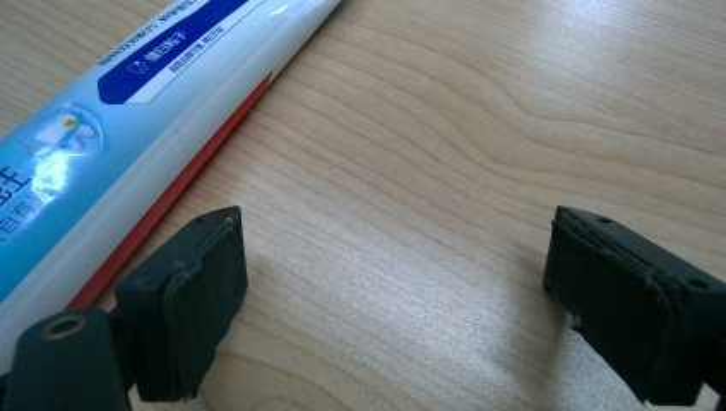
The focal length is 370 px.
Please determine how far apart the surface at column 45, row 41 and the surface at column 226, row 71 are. 10.3 cm
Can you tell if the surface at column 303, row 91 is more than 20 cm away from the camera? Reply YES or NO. NO
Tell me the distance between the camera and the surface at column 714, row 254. 10.7 cm
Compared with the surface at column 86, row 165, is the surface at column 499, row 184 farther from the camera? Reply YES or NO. YES
